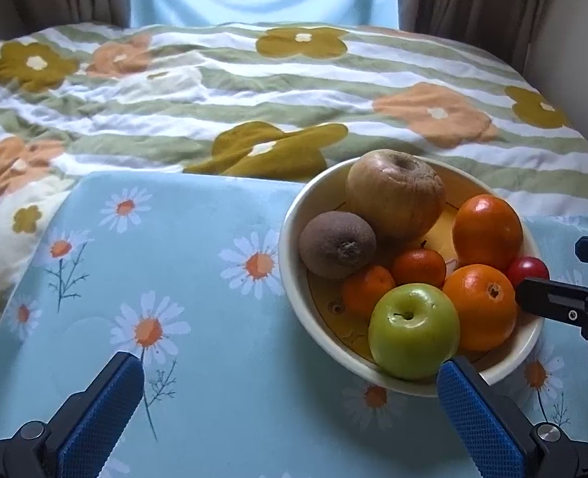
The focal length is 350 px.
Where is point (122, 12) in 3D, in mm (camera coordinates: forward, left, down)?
(1149, 734, -986)

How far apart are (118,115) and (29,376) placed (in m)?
0.715

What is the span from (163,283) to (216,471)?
0.143 m

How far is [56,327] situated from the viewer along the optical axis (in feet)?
0.744

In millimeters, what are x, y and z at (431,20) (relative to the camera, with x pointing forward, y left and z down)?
(1134, -549, -882)

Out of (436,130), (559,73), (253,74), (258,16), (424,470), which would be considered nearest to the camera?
(424,470)

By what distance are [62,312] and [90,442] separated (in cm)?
21.6

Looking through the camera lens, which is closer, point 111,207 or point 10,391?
point 10,391

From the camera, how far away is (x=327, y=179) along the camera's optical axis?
0.896ft

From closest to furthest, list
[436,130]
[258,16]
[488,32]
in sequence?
[436,130] → [488,32] → [258,16]

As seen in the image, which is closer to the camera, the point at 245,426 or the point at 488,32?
the point at 245,426

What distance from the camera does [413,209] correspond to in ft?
0.723

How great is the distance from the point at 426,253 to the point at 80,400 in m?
0.205

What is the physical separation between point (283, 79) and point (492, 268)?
736 millimetres

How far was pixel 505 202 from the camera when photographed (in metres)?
0.230

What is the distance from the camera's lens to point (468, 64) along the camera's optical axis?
90.5cm

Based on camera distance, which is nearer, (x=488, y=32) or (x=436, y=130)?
(x=436, y=130)

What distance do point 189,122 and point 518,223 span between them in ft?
2.178

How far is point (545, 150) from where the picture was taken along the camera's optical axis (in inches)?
25.05

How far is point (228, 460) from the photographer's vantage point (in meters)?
0.178

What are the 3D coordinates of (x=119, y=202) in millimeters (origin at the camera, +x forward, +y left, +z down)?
(306, 167, -36)

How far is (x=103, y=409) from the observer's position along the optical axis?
7.8 centimetres

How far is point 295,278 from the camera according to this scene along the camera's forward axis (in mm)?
219
